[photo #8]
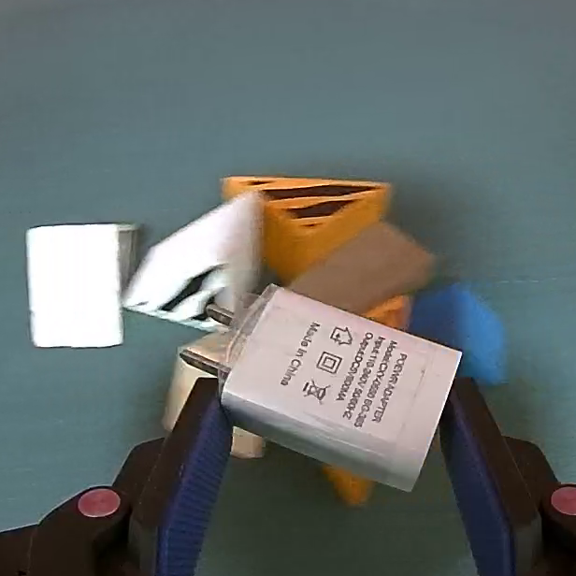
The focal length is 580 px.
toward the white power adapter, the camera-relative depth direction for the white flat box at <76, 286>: closer
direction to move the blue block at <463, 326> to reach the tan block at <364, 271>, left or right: left
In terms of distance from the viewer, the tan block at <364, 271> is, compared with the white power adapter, farther.
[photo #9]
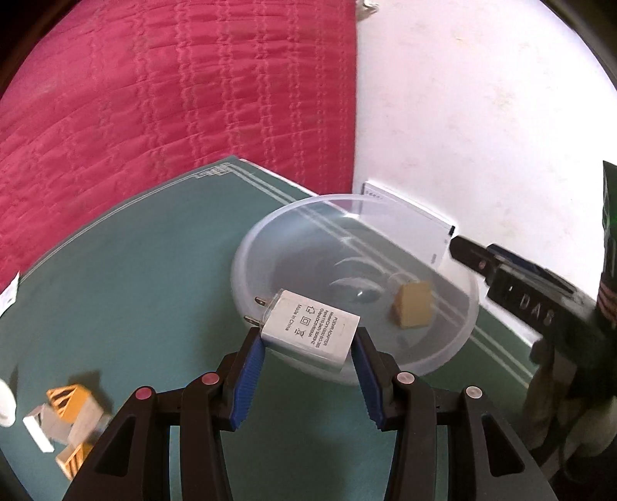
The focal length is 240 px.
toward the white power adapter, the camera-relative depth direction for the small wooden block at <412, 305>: closer
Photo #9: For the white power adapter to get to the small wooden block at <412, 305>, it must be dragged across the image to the right.
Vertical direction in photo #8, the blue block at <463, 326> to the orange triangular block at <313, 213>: up.
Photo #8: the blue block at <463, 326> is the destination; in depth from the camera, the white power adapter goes farther
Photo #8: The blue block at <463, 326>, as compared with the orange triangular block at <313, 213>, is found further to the right in the image.
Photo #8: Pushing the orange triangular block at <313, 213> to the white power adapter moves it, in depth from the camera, closer
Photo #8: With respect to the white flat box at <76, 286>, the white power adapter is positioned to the right in the frame.
